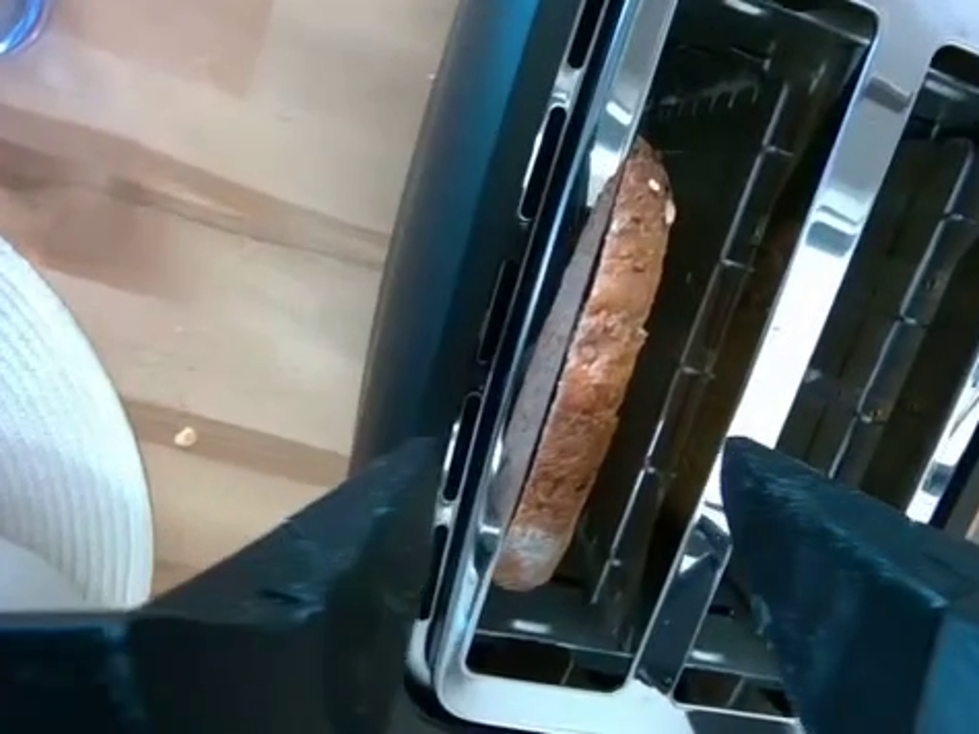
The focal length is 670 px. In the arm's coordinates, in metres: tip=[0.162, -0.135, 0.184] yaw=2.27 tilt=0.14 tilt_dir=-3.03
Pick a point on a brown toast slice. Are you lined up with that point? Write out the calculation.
Brown toast slice: pixel (592, 363)
Where the gripper would land: (597, 475)
Offset right in the image ≈ -0.002 m
Offset up in the image ≈ 0.018 m
Image right, in the arm's axes = (cos(yaw), sin(yaw)) = (cos(2.27), sin(2.27)) = (-0.644, 0.765)
Image up, in the arm's axes = (-sin(yaw), cos(yaw)) = (-0.765, -0.644)
Move = offset right * image right + offset up * image up = -0.002 * (-0.644, 0.765) + 0.018 * (-0.765, -0.644) = (-0.012, -0.013) m
Goal = tip + move = (0.162, -0.135) + (-0.012, -0.013) = (0.150, -0.148) m
Distance to move = sqrt((-0.012)^2 + (-0.013)^2) = 0.018 m
Lined up (within 0.02 m)? 0.018 < 0.02, so yes
